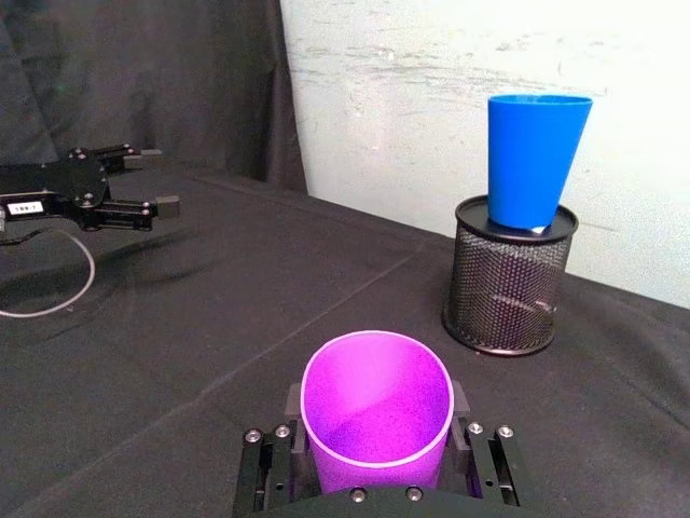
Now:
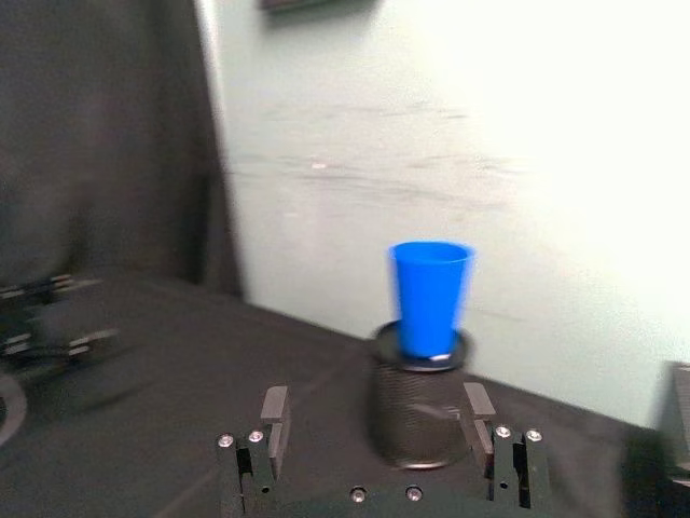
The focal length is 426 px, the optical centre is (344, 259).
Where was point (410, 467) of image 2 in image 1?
[489, 352]
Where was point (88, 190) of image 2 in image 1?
[152, 82]
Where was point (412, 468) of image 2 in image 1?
[491, 354]
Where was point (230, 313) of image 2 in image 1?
[294, 206]
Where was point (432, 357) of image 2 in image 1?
[529, 229]
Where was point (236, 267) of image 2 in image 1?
[299, 172]
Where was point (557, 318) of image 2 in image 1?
[660, 227]
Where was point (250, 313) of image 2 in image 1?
[317, 206]
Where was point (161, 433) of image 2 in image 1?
[226, 305]
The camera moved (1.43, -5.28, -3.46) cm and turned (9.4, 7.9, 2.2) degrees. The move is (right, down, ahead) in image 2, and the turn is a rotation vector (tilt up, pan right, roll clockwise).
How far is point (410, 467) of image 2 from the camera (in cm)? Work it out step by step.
In image 1: (489, 352)
Lens distortion: small
Without the rotation = (489, 352) rotated by (-9.4, -7.9, -2.2) degrees = (436, 419)
Shift in y = 419 − 467 = -48 px
Pixels from centre = 419 − 259 = 160 px
Depth = (focal length × move down − pixels from centre × move ahead) / shift = (426 × (-5.28) − 160 × (-3.46)) / (-48) = (-2249.28 − (-553.6)) / (-48) = -1695.68 / (-48) = 35.3 cm
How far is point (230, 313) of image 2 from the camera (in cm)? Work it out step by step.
In image 1: (294, 206)
Lens distortion: small
Without the rotation = (294, 206) rotated by (-9.4, -7.9, -2.2) degrees = (233, 279)
Shift in y = 279 − 313 = -34 px
Pixels from centre = 279 − 259 = 20 px
Depth = (focal length × move down − pixels from centre × move ahead) / shift = (426 × (-5.28) − 20 × (-3.46)) / (-34) = (-2249.28 − (-69.2)) / (-34) = -2180.08 / (-34) = 64.1 cm
